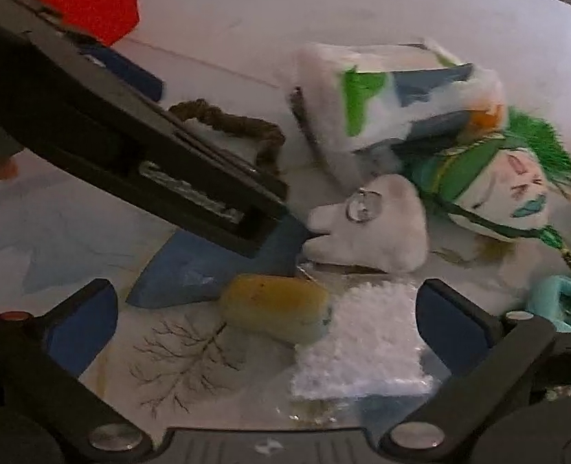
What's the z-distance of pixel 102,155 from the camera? The camera is 4.5 inches from pixel 102,155.
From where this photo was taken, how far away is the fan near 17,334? This photo doesn't show any fan.
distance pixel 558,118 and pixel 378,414 Somewhere around 9.7 inches.
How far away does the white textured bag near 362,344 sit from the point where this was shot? Close to 7.9 inches.
